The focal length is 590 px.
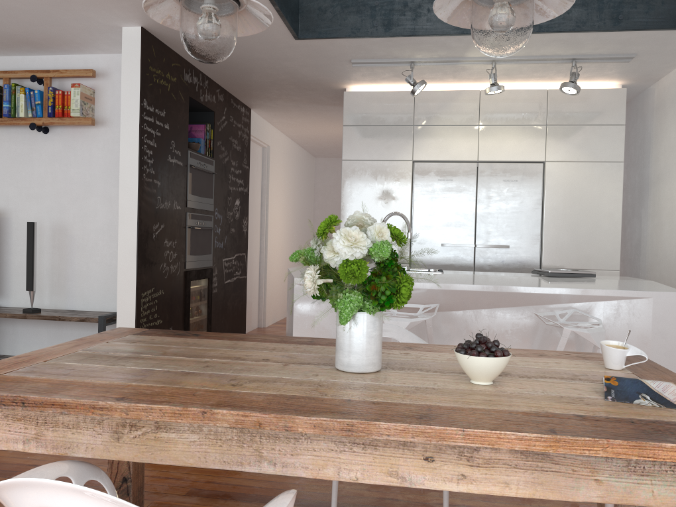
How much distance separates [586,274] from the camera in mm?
3694

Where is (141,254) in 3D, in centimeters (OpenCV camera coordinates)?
(-136, 1, 406)

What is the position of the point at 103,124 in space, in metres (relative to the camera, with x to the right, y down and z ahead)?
(-1.84, -1.01, 4.61)

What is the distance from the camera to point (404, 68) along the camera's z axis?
476 centimetres

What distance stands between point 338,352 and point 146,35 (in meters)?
3.28

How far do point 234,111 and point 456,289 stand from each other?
11.4 feet

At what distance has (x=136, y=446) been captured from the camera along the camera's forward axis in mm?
1308

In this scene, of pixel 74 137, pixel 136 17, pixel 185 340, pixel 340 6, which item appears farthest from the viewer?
pixel 74 137

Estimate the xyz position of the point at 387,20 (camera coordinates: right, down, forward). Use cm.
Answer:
(34, -159, 401)

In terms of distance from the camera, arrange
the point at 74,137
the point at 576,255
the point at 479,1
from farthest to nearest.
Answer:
the point at 576,255 > the point at 74,137 > the point at 479,1

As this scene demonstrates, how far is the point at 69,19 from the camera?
3882mm

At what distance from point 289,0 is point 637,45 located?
2.41 meters

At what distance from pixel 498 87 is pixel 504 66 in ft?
1.25

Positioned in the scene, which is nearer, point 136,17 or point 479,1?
point 479,1

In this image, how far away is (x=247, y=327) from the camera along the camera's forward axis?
6.84 meters

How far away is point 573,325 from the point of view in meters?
3.00

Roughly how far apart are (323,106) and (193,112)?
4.75ft

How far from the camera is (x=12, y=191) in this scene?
4.74 m

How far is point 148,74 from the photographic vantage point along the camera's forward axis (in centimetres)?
408

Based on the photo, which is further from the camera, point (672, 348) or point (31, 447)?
point (672, 348)

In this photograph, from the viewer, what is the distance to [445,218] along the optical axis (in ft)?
17.0

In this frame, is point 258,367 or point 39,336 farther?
point 39,336

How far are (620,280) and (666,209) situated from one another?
1466 mm
